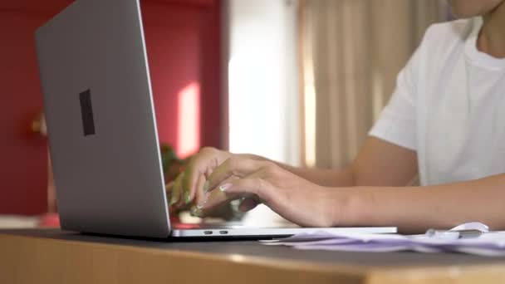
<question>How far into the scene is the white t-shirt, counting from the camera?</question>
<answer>approx. 1.69m</answer>
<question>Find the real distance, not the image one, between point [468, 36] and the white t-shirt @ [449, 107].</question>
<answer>approx. 0.11m</answer>
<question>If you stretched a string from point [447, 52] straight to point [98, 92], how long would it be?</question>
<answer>approx. 0.68m</answer>
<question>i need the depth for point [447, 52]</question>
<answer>approx. 1.71m</answer>
